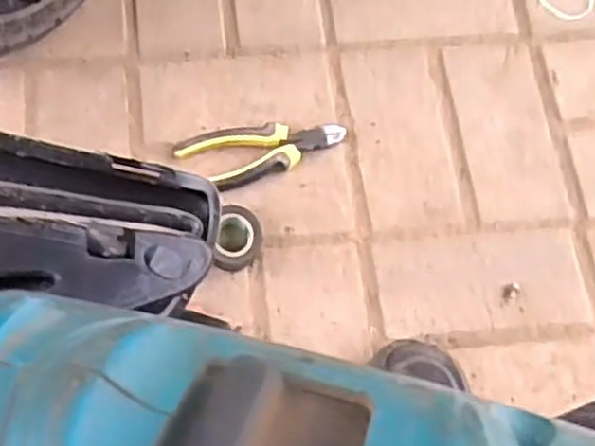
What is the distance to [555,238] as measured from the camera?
71.8 cm

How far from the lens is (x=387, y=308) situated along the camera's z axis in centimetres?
66.9

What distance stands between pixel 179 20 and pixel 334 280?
0.974ft

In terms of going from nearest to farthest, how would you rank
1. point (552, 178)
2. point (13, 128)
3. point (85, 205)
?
point (85, 205) < point (13, 128) < point (552, 178)

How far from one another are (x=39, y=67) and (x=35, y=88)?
0.021 meters

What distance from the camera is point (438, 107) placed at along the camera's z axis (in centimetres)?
74.1

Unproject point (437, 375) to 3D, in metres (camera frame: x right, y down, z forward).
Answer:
(0.106, 0.119, 0.606)

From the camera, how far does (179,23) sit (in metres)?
0.725

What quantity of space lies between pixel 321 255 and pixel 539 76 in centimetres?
28.8

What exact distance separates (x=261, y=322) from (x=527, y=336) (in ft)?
0.751

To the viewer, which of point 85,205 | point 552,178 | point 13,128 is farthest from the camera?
point 552,178

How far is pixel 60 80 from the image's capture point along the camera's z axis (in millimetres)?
681

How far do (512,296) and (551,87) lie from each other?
0.218 m

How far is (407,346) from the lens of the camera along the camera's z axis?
0.625 metres

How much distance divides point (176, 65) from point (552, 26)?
0.378 meters

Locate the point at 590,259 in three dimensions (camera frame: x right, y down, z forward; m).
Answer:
(0.257, 0.033, 0.715)

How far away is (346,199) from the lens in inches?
27.32

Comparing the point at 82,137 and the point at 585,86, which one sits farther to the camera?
the point at 585,86

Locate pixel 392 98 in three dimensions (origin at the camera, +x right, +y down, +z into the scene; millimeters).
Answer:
(88, -120, 736)

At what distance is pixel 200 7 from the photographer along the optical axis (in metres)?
0.734

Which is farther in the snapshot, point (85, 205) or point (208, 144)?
point (208, 144)

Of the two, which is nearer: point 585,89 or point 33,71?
point 33,71

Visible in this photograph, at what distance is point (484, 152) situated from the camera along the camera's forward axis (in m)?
0.734
